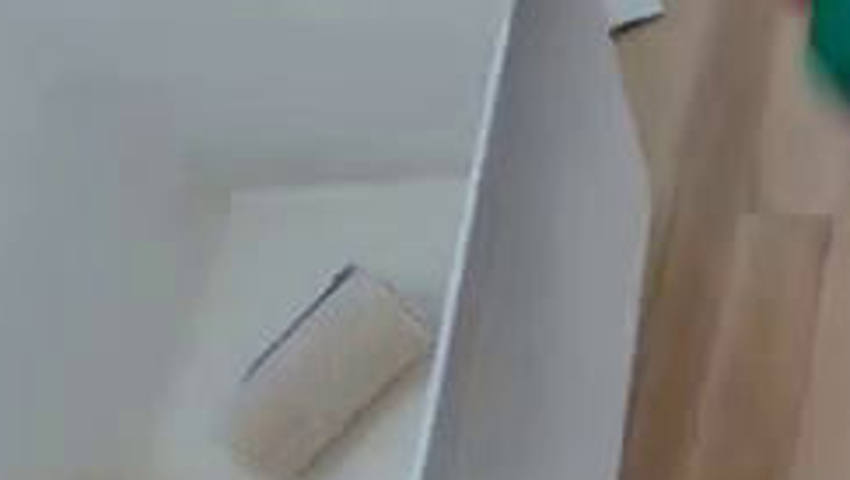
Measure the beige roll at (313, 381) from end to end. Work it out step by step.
Real size ≈ 10.8 cm
Opposite edges: (237, 458), (398, 297)
Apparent size = √((398 - 237)² + (458 - 297)²) = 228 px
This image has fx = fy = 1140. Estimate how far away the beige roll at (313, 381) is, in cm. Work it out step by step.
Depth = focal length × real size / apparent size = 1140 × 10.8 / 228 = 54.0 cm
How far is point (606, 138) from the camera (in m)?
0.450
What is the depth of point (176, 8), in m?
0.505
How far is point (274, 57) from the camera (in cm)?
52.7
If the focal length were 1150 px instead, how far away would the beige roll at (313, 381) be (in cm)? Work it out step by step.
Depth = focal length × real size / apparent size = 1150 × 10.8 / 228 = 54.5 cm
